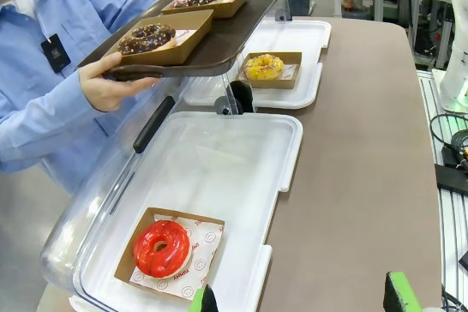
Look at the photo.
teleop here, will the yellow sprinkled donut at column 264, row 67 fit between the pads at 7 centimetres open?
No
